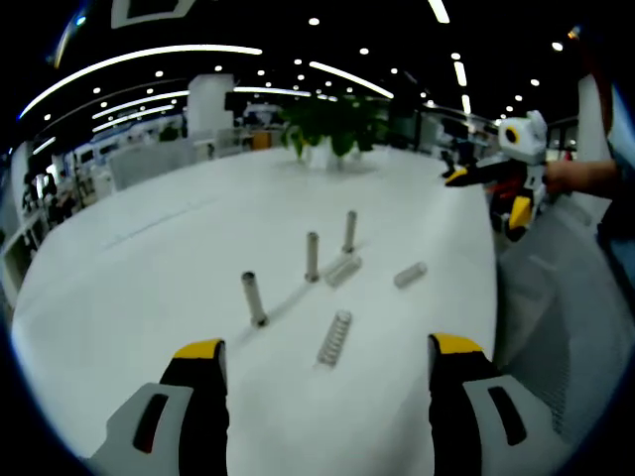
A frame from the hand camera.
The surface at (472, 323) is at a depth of 17.9 cm.
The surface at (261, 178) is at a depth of 58.1 cm.
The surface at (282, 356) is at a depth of 15.5 cm.
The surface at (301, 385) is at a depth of 13.3 cm.
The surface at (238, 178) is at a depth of 59.8 cm.
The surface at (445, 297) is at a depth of 21.5 cm.
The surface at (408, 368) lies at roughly 14.5 cm from the camera.
